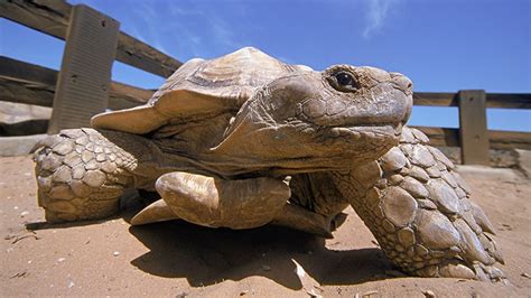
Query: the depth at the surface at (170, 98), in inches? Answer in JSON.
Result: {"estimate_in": 17.8}
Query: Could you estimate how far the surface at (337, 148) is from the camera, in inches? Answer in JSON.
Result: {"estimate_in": 13.5}
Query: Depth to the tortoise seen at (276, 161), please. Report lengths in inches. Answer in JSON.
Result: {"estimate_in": 15.2}
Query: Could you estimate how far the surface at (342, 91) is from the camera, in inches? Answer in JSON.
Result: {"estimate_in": 13.7}
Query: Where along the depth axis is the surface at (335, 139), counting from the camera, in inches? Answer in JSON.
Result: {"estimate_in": 13.3}
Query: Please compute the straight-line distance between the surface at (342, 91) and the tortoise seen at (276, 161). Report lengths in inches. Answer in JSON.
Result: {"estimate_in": 4.0}
